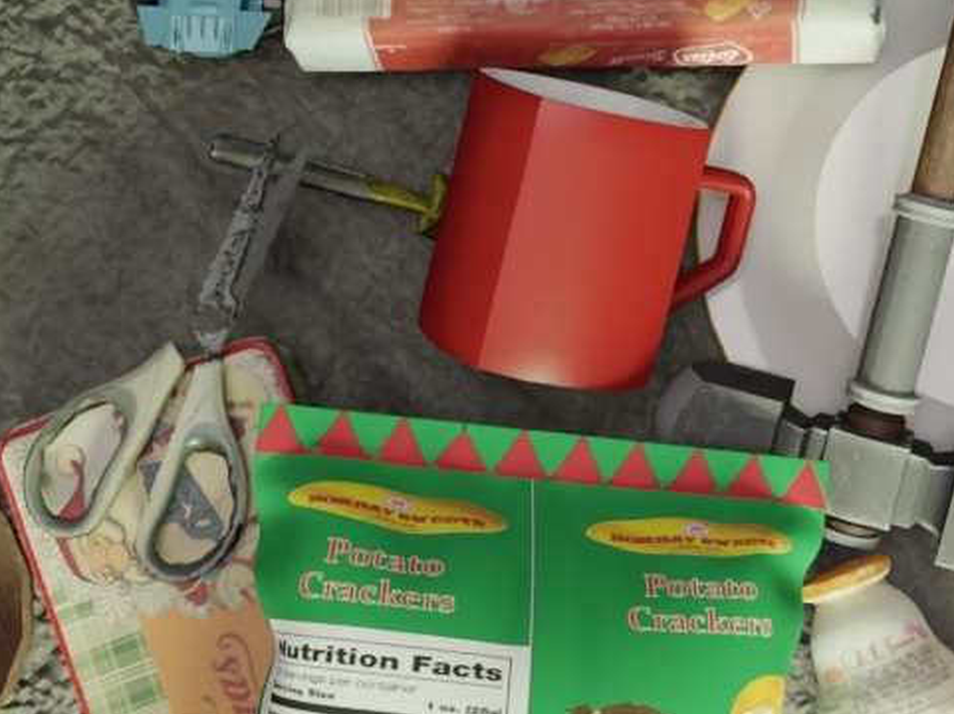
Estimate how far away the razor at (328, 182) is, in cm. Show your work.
Edge pixels: (215, 136), (441, 215)
True size across the line of sight ~ 9.2 cm
Size in pixels = sqrt((441 - 215)**2 + (215 - 136)**2) = 239 px
Focal length ~ 1820 px
Distance = focal length * true size / size in pixels = 1820 * 9.2 / 239 = 70.1 cm
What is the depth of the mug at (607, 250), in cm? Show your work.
Edge pixels: (443, 192), (738, 267)
True size across the line of sight ~ 11.0 cm
Size in pixels = sqrt((738 - 443)**2 + (267 - 192)**2) = 304 px
Distance = focal length * true size / size in pixels = 1820 * 11.0 / 304 = 65.9 cm
